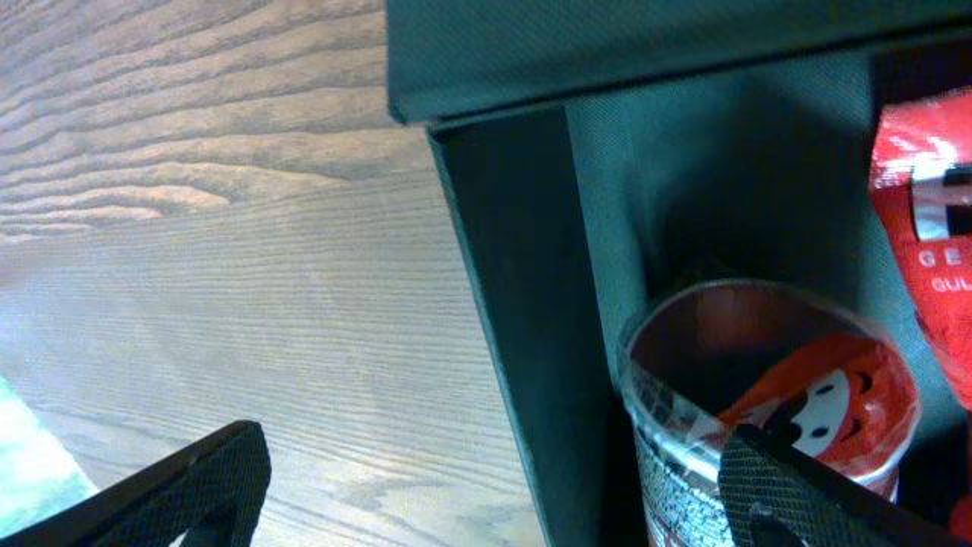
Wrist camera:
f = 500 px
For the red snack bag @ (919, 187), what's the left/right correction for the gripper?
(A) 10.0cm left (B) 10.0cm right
B
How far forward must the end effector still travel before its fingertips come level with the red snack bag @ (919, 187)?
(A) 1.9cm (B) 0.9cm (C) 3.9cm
C
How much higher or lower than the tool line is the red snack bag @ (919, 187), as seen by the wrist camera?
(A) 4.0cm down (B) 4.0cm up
B
